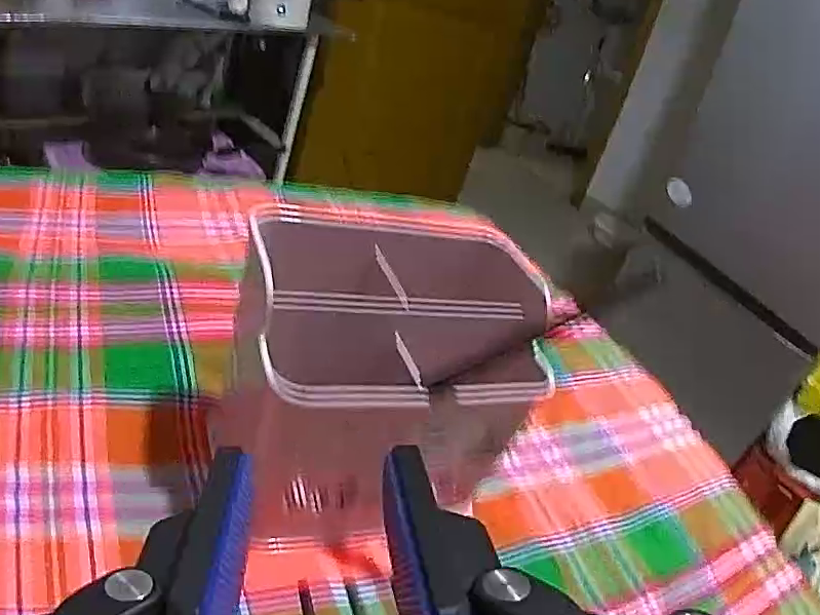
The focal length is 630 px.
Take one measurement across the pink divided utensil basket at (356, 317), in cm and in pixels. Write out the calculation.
Real span ≈ 16.8 cm
Opposite edges: (370, 531), (399, 217)
Span in the image = √((399 − 370)² + (531 − 217)²) = 315 px
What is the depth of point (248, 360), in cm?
28.5
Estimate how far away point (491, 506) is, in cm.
36.4
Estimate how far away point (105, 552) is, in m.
0.273
